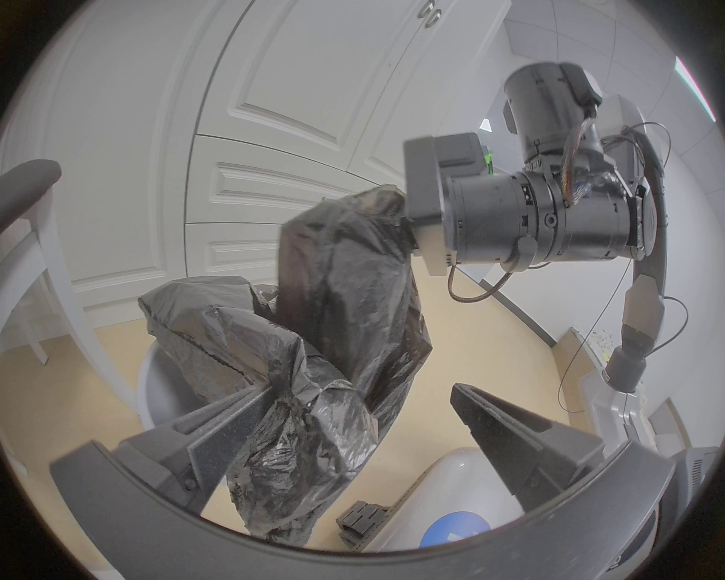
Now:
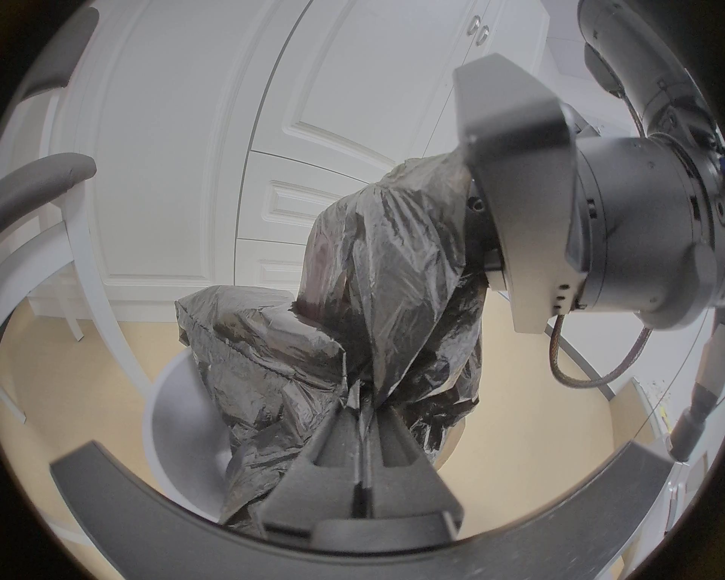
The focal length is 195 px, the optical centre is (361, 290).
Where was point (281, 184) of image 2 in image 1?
[227, 166]
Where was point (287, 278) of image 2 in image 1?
[237, 258]
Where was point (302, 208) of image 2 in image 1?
[248, 187]
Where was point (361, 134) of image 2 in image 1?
[304, 113]
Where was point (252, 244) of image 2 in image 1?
[201, 227]
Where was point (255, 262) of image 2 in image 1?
[206, 245]
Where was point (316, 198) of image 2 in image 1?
[261, 176]
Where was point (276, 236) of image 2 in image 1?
[224, 217]
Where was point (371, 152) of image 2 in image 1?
[313, 130]
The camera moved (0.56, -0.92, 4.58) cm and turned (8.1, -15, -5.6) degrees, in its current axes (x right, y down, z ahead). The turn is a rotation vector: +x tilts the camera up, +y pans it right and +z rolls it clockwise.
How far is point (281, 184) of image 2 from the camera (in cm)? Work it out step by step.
In image 1: (227, 166)
Lens distortion: too large to triangulate
Depth by eye ≈ 35.4 cm
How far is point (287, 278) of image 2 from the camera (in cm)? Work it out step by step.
In image 1: (237, 258)
Lens distortion: too large to triangulate
Depth by eye ≈ 50.3 cm
